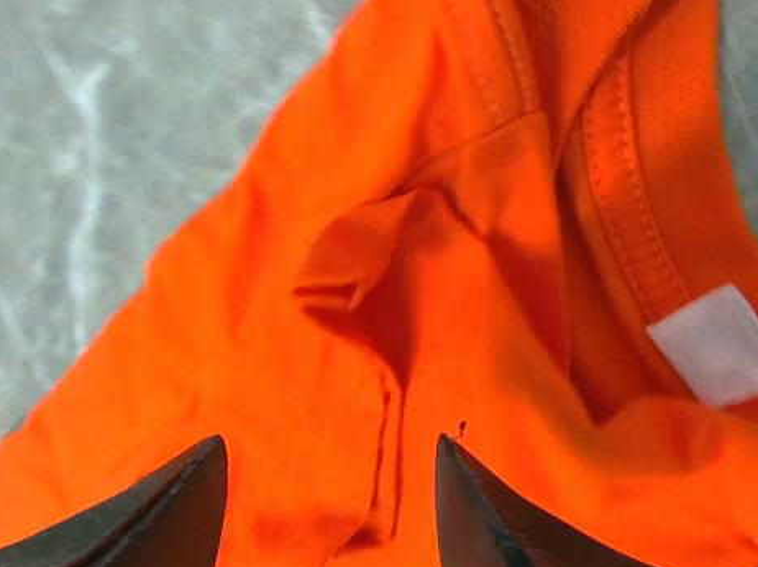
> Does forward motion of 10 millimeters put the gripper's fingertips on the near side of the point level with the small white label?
yes
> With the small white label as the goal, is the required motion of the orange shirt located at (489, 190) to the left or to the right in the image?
right
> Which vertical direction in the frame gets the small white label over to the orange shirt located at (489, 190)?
up
